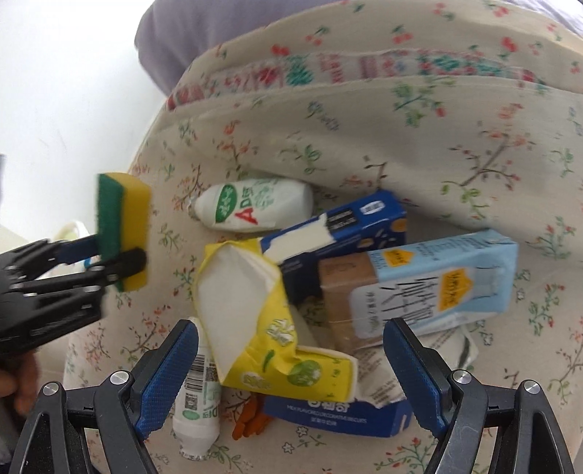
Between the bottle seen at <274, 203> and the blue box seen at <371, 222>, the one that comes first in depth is the blue box.
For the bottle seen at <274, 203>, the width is 5 cm.
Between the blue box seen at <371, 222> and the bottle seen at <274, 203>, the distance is 9 cm.
